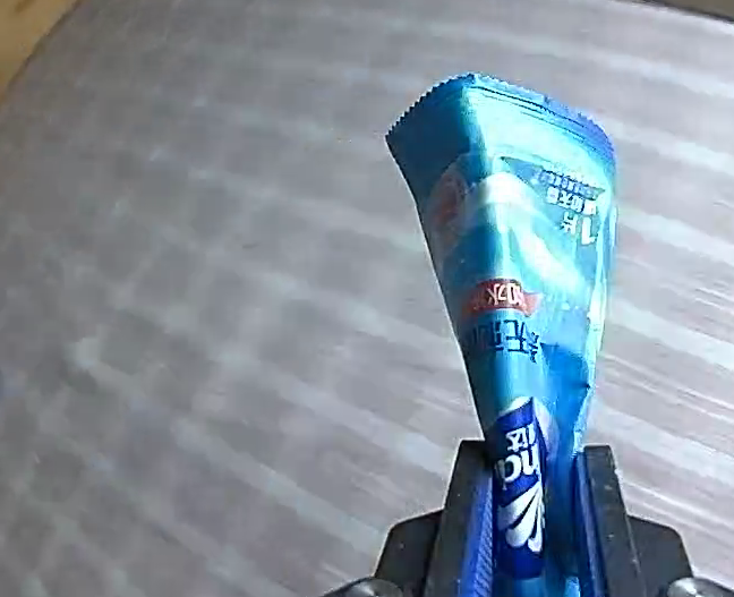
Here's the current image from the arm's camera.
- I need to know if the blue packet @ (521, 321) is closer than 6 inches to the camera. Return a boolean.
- true
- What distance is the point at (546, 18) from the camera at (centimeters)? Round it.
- 34 centimeters
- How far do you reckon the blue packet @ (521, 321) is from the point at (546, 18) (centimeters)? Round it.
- 28 centimeters
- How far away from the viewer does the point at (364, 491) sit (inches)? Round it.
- 11 inches
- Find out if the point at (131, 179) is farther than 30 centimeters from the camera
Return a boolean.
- true
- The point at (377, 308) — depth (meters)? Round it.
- 0.30 meters
